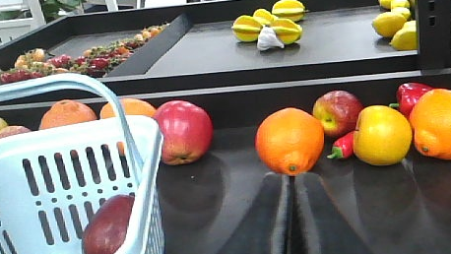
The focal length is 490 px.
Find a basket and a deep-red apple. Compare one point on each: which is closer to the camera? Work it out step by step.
Basket: pixel (46, 177), depth ≈ 55.1 cm
Deep-red apple: pixel (184, 122), depth ≈ 71.6 cm
Compare the depths: 55.1 < 71.6
Closer: basket
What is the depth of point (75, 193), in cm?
54.6
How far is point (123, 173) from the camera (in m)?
0.555
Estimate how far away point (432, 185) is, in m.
0.620
